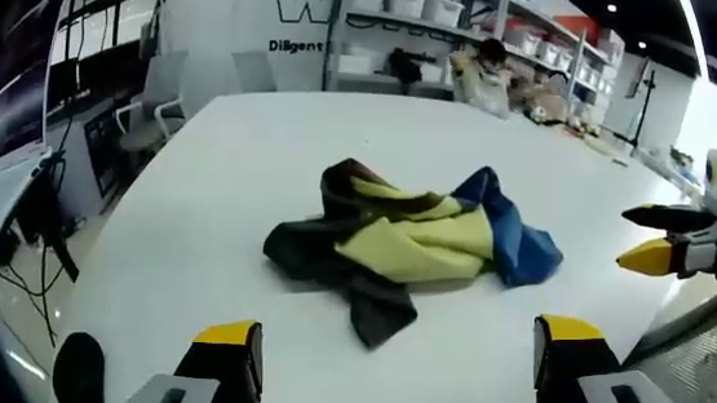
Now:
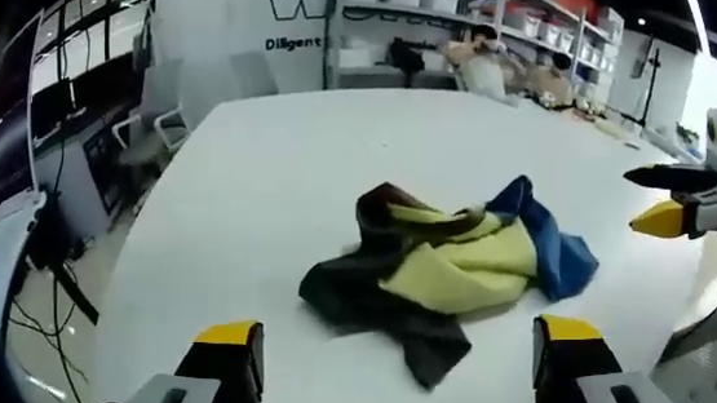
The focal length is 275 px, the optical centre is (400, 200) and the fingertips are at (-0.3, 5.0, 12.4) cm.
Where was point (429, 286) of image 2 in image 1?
[383, 254]
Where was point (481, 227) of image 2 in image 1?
[439, 209]
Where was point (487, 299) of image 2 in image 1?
[440, 273]
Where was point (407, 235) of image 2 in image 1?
[367, 208]
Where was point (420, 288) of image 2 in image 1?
[374, 255]
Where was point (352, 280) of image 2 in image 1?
[312, 242]
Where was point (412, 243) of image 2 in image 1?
[372, 216]
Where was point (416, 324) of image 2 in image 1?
[359, 281]
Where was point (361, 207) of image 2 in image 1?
[326, 178]
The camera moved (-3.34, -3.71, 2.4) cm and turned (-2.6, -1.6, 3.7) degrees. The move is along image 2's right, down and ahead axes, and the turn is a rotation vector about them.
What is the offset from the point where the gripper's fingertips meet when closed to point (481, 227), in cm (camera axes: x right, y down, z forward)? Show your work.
In image 1: (439, 209)
Lens distortion: too large to triangulate
Depth by eye ≈ 28.8 cm
Right of the camera ≈ 8.8 cm
Down from the camera ≈ 3.0 cm
Offset = (right, down, depth) - fingertips = (8.8, 3.0, 28.8) - (-0.3, 5.0, 12.4) = (9.1, -2.0, 16.4) cm
Is that point where the fingertips would close? no
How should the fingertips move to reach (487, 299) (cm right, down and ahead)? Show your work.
In image 1: (440, 273)
Lens distortion: too large to triangulate
Depth by eye ≈ 23.7 cm
Right of the camera ≈ 8.2 cm
Down from the camera ≈ 9.3 cm
Offset = (right, down, depth) - fingertips = (8.2, 9.3, 23.7) - (-0.3, 5.0, 12.4) = (8.5, 4.3, 11.3) cm
Is that point where the fingertips would close? no
